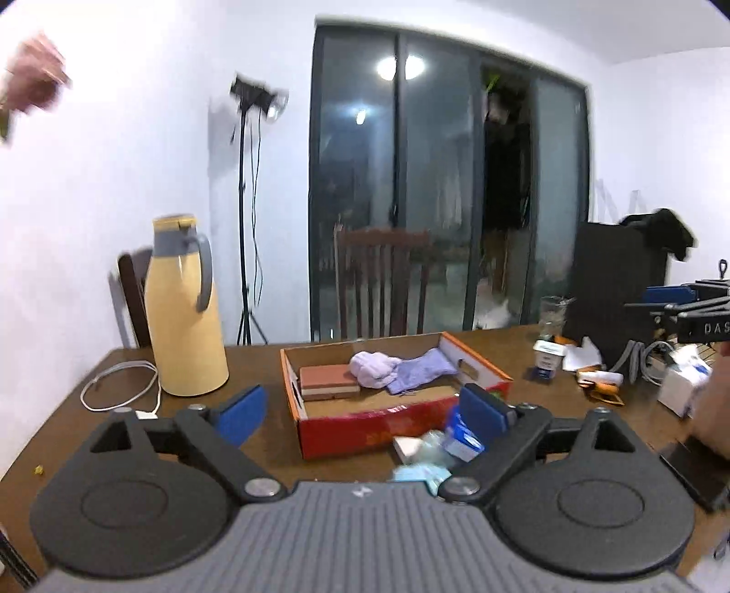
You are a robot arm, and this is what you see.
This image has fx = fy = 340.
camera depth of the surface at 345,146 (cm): 205
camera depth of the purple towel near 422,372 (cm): 62
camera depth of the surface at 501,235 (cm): 262
